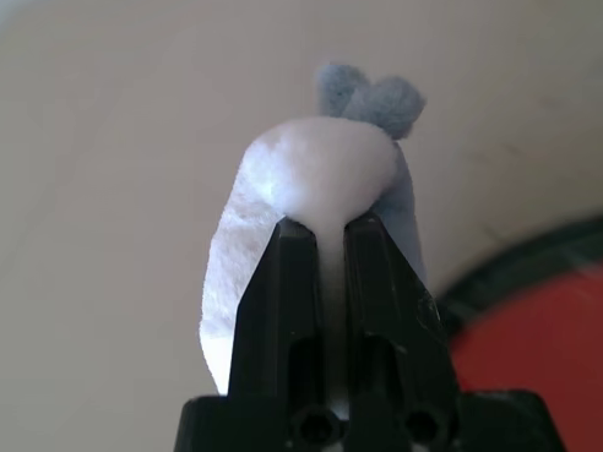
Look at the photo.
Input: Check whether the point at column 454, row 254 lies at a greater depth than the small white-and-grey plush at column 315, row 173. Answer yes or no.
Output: yes
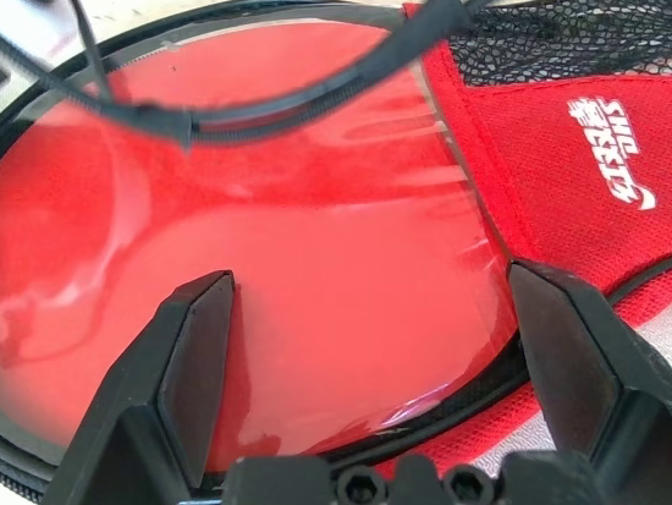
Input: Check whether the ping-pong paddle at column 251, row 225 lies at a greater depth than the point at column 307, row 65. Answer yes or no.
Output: no
